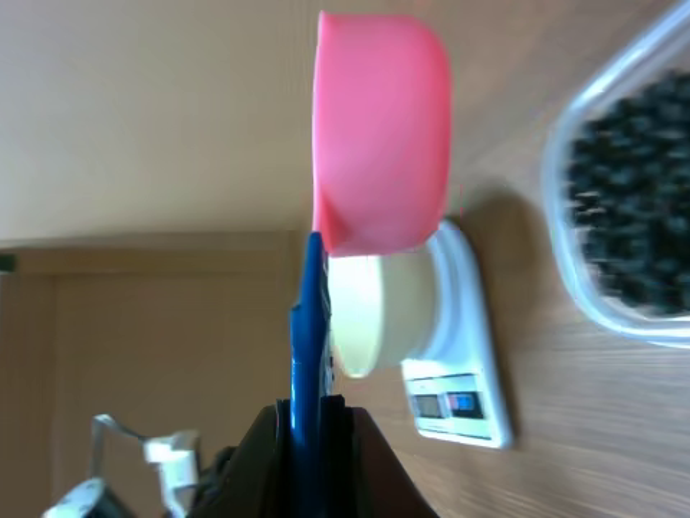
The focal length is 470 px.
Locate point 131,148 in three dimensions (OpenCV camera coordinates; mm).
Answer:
(-367, -189, 777)

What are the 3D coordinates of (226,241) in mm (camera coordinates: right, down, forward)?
(-317, -48, 1226)

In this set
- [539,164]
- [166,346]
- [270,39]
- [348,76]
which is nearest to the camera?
[348,76]

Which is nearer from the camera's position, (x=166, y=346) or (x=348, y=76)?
(x=348, y=76)

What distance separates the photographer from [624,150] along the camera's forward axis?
0.678ft

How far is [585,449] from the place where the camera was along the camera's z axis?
12.46 inches

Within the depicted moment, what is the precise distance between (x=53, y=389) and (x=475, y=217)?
1.08 meters

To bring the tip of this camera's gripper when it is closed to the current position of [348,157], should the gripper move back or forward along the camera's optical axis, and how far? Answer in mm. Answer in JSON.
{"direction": "forward", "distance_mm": 19}

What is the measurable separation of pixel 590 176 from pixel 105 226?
1.12 meters

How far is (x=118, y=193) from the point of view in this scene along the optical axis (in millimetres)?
936

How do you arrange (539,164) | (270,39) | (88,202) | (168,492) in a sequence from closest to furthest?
1. (539,164)
2. (168,492)
3. (270,39)
4. (88,202)

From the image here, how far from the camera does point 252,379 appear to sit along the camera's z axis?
116.5cm

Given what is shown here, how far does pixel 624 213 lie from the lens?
0.21m

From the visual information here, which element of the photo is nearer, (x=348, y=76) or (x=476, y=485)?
(x=348, y=76)

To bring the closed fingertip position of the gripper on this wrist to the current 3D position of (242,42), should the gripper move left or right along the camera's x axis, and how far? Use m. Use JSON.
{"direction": "left", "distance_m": 0.122}

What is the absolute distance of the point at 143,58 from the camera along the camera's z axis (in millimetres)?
572

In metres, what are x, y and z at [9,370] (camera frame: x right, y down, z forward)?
(-0.791, 0.263, 1.043)

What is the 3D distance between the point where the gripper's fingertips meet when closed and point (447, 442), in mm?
442

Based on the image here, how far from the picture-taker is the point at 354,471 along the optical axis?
0.07 meters

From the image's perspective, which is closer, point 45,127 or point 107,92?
point 107,92

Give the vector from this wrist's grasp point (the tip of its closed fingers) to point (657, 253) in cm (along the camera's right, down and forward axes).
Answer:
(13.2, -3.7, 10.0)

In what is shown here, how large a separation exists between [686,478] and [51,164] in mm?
926

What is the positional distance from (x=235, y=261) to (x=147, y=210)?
271 mm

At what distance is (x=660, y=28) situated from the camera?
0.584 ft

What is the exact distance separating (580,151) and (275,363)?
1057 mm

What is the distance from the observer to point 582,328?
31.5 centimetres

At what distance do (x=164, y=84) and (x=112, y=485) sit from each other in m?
0.91
